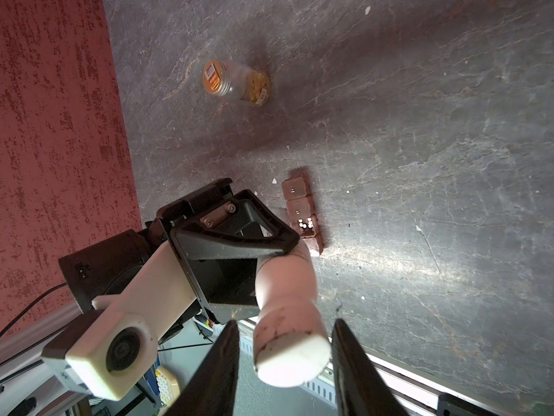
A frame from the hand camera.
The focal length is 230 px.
<question>The spot at pixel (447, 104) and the cap located at (291, 363): which of them is farther from the lens?
[a] the cap located at (291, 363) [b] the spot at pixel (447, 104)</question>
<answer>b</answer>
<question>What's the depth to the spot at pixel (274, 298)?
[a] 1.5 in [b] 2.5 in [c] 7.1 in [d] 4.2 in</question>
<answer>d</answer>
<question>How far is the cap located at (291, 363) from the spot at pixel (203, 381)?
[a] 1.6 in [b] 6.8 in [c] 14.1 in [d] 3.3 in</question>
<answer>a</answer>
<question>Is the spot at pixel (178, 218) less than 5 in out from the lens?
[a] No [b] Yes</question>
<answer>a</answer>
